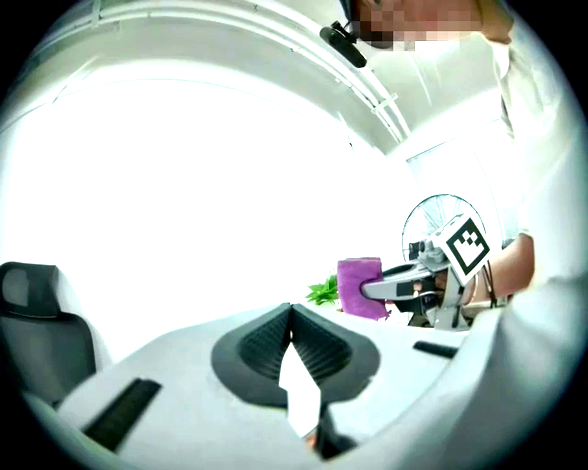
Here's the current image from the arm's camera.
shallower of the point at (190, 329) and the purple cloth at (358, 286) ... The point at (190, 329).
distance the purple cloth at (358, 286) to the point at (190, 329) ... 20.7 centimetres.
